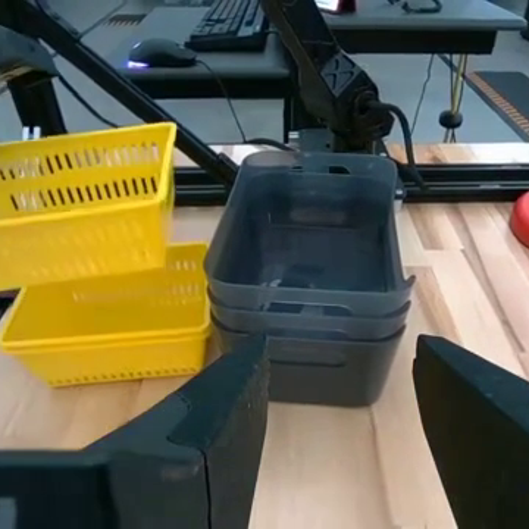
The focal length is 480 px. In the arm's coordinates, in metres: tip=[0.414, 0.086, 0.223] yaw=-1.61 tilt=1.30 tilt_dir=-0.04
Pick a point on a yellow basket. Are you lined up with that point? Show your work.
Yellow basket: pixel (41, 199)
Where the gripper would land if lowered straight down: below the image
Gap right in the image ≈ -0.213 m
Gap up in the image ≈ 0.249 m
Image right, in the arm's axes = (cos(yaw), sin(yaw)) = (cos(-1.61), sin(-1.61)) = (-0.039, -0.999)
Image up, in the arm's axes = (-sin(yaw), cos(yaw)) = (0.999, -0.039)
Move = gap right * image right + gap up * image up = -0.213 * (-0.039, -0.999) + 0.249 * (0.999, -0.039) = (0.257, 0.203) m
New position = tip + move = (0.414, 0.086) + (0.257, 0.203) = (0.671, 0.289) m
Distance to move = sqrt(0.257^2 + 0.203^2) = 0.328 m
Lined up (within 0.02 m)? 0.328 >= 0.02, so no
